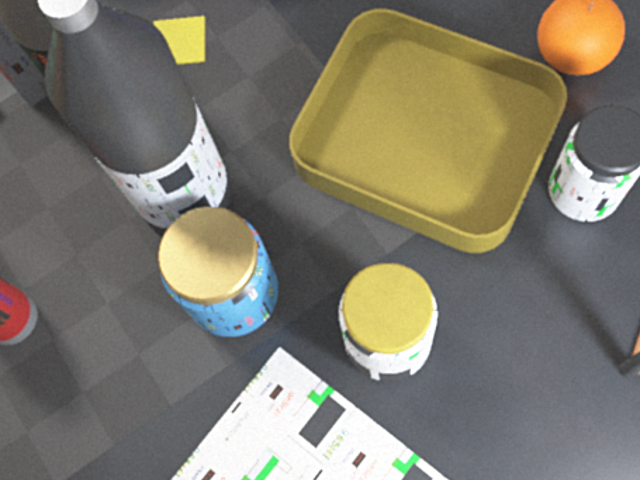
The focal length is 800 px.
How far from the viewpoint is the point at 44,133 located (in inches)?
31.38

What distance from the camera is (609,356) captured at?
26.76 inches

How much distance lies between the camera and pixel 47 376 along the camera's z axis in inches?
28.04

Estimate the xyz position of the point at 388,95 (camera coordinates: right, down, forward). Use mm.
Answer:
(66, -139, 776)

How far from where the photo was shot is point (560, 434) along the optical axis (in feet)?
2.17

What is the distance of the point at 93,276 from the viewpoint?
29.17 inches

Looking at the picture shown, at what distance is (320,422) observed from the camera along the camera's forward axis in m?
0.68

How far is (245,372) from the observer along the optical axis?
0.70 meters

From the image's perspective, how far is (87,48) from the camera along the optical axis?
0.49m

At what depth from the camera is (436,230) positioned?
0.70 m

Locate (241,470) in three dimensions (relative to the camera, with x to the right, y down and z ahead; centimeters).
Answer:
(-6.6, 19.4, 67.1)
